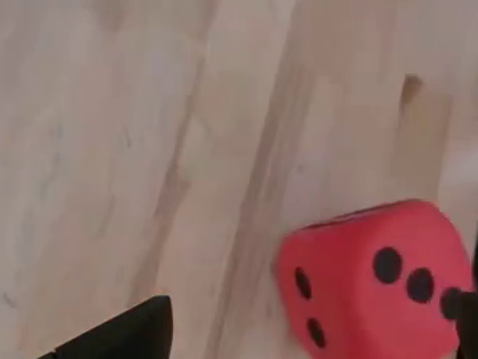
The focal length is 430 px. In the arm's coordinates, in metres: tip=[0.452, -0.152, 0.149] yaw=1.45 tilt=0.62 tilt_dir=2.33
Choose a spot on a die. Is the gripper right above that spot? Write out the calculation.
Die: at (377, 288)
Where the gripper would land: (186, 295)
Offset right in the image ≈ 0.066 m
Offset up in the image ≈ 0.004 m
Image right, in the arm's axes = (cos(yaw), sin(yaw)) = (cos(1.45), sin(1.45)) = (0.121, 0.993)
Image up, in the arm's axes = (-sin(yaw), cos(yaw)) = (-0.993, 0.121)
Move = offset right × image right + offset up × image up = 0.066 × (0.121, 0.993) + 0.004 × (-0.993, 0.121) = (0.004, 0.066) m
Target = tip + move = (0.452, -0.152) + (0.004, 0.066) = (0.456, -0.086) m
Distance to move = √(0.004² + 0.066²) = 0.066 m
Lined up (within 0.02 m)? 0.066 ≥ 0.02, so no
